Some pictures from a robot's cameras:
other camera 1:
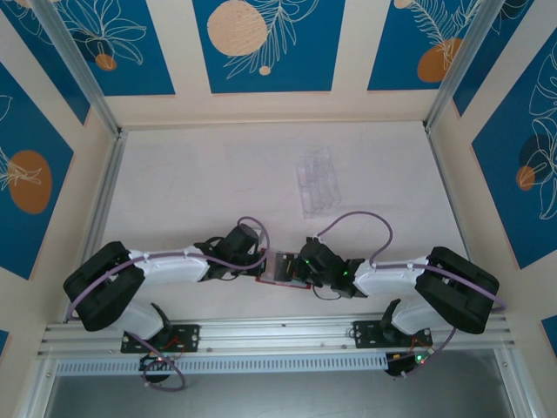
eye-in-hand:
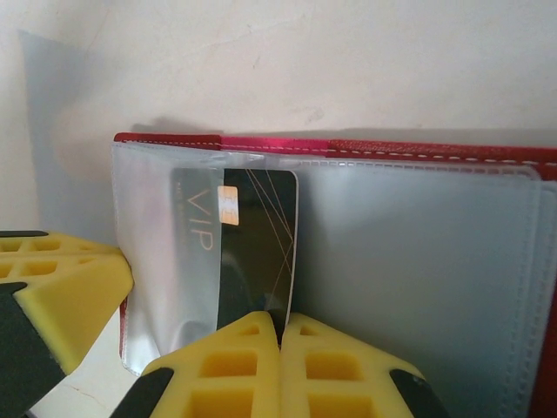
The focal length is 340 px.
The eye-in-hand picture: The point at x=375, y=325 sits 8 cm from the camera.
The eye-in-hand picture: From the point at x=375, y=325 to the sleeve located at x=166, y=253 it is 8 cm.
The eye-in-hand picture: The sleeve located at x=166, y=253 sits 12 cm from the camera.
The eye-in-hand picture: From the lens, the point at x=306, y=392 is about 6 cm away.
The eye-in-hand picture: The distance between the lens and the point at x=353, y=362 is 7 cm.
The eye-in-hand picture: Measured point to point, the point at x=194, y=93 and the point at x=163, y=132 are 2 cm apart.
